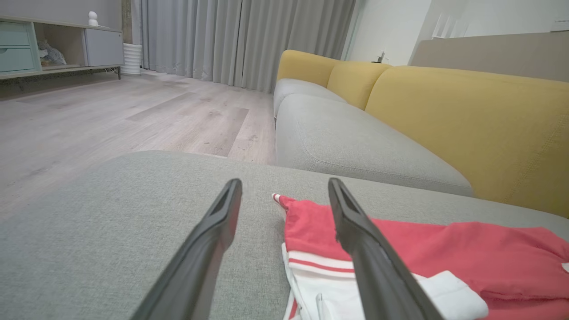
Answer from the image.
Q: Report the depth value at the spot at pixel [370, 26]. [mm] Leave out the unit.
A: 2437
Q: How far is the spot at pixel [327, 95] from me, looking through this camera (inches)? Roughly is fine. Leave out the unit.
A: 68
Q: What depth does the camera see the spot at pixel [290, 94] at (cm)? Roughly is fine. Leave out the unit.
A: 155
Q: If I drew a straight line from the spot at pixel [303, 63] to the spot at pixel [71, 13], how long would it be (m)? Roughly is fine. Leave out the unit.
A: 2.32
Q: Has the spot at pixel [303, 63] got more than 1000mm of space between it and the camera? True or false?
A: true
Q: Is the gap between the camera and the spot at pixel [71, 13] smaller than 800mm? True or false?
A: false
